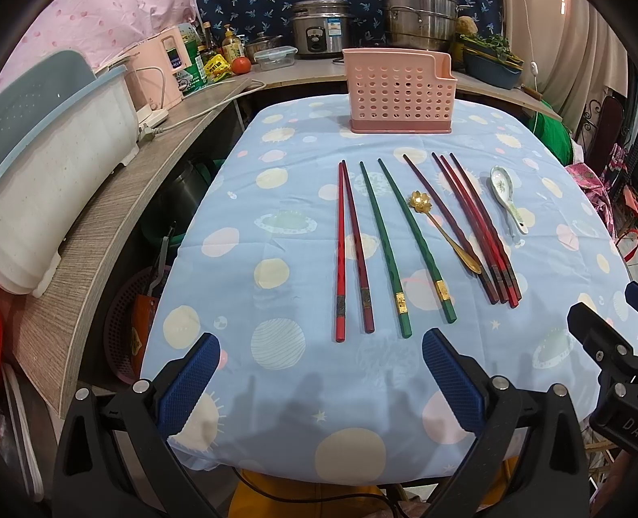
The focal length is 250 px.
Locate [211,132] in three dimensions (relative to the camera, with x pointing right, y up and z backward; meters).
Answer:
(-0.318, 0.375, -0.615)

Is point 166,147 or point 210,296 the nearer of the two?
point 210,296

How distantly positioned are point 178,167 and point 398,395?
61.2 centimetres

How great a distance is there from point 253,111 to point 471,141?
0.682 meters

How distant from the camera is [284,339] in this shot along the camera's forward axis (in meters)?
0.200

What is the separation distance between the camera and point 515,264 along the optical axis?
0.205m

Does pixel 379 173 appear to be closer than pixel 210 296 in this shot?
No

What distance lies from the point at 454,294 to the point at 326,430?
0.522ft

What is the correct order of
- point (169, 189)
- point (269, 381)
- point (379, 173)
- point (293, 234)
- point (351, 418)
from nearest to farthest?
point (351, 418), point (269, 381), point (293, 234), point (379, 173), point (169, 189)

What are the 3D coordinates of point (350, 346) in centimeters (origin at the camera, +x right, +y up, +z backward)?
(2.5, -7.1, -19.0)

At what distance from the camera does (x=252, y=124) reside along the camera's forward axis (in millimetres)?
470

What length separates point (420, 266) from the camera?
22.3cm

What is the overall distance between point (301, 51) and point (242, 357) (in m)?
1.000

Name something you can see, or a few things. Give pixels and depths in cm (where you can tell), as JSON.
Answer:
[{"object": "white ceramic spoon", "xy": [507, 197], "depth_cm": 25.2}, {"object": "gold flower spoon", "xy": [443, 230], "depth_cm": 24.3}, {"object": "white bin", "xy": [44, 159]}, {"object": "wooden counter", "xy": [96, 224]}, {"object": "pink perforated utensil holder", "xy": [400, 99], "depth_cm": 31.9}, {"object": "blue planet-print cloth", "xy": [286, 224], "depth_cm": 27.4}]

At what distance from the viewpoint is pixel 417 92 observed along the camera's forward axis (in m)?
0.308

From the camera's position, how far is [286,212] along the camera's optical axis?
0.938ft

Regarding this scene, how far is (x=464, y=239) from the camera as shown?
228mm

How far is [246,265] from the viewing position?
249 mm
